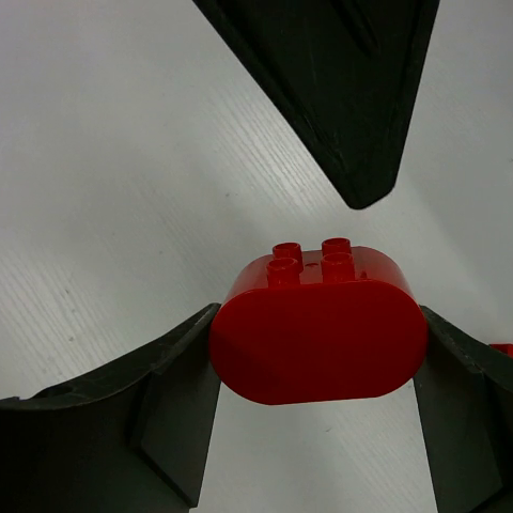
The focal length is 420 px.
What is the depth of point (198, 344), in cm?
11.4
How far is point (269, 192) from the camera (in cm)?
34.0
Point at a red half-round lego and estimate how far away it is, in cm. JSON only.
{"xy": [325, 325], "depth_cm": 11.6}
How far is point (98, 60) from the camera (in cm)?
35.5
